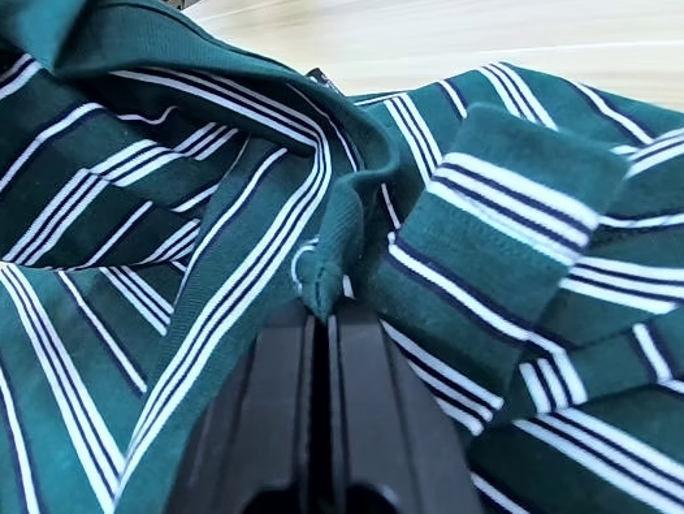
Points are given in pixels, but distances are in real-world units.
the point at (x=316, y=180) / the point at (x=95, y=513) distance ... 12.0 cm
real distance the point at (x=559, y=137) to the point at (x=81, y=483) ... 15.5 cm
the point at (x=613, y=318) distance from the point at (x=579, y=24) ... 17.5 cm
